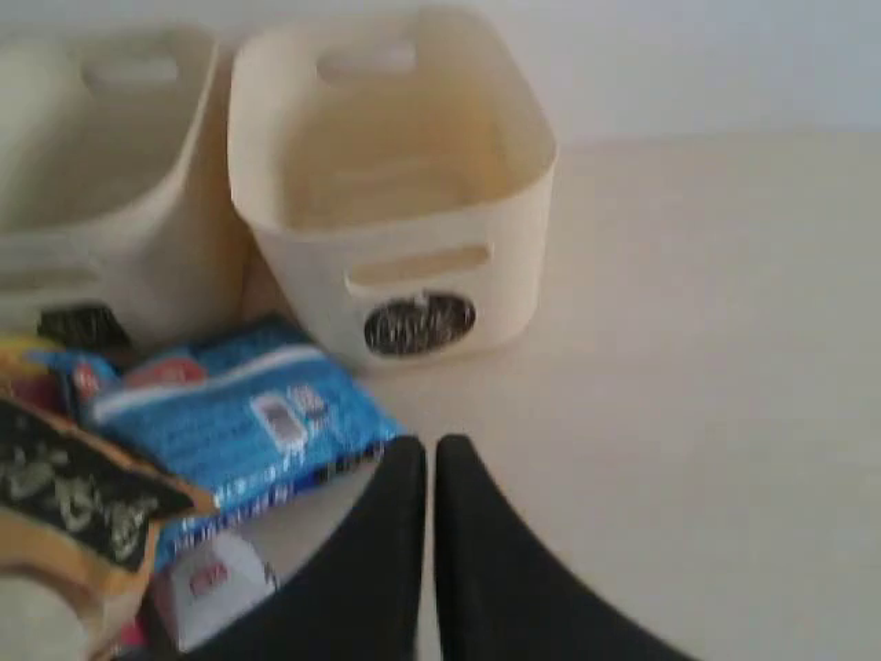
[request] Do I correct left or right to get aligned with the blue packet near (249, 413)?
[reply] To reach the blue packet near (249, 413), the hand has to go left.
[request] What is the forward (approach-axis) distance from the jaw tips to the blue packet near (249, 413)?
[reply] Looking down the gripper's axis, the fingertips are behind the blue packet near (249, 413) by 210 millimeters.
